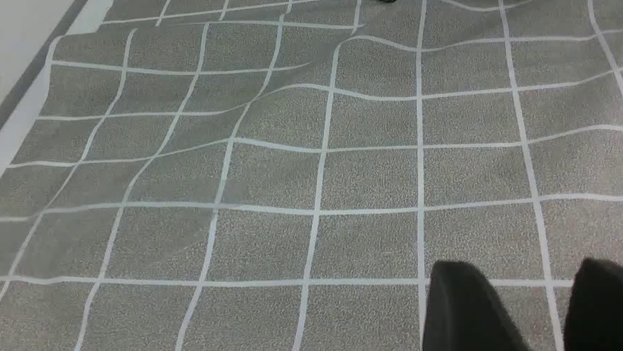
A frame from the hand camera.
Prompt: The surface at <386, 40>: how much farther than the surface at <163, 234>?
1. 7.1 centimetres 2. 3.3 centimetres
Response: 1. 7.1 centimetres

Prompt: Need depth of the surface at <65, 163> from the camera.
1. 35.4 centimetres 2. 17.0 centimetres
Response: 1. 35.4 centimetres

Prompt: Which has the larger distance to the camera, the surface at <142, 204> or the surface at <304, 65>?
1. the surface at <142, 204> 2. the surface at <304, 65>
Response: 2. the surface at <304, 65>

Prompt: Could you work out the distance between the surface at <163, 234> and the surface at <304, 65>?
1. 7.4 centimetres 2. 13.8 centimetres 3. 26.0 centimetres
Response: 2. 13.8 centimetres

